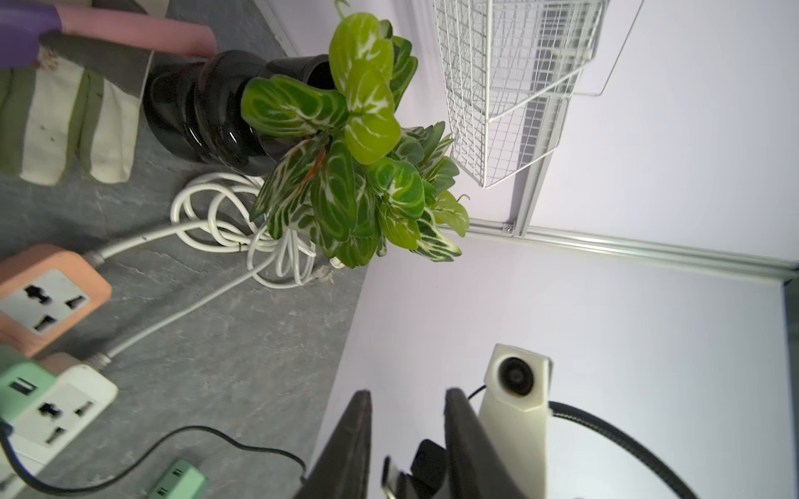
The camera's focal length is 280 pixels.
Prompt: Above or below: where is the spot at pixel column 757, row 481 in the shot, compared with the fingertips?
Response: below

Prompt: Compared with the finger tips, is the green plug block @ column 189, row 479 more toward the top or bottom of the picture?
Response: bottom

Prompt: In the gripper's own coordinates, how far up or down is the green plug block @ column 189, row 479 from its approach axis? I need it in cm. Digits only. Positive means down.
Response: 28.9

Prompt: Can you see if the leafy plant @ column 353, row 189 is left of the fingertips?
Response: yes

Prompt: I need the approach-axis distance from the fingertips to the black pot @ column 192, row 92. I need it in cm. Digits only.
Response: 21.7

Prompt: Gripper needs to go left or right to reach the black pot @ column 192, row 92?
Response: left

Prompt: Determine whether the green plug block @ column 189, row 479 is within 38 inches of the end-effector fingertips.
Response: yes

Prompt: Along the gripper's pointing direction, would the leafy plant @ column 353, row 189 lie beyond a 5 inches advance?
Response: no

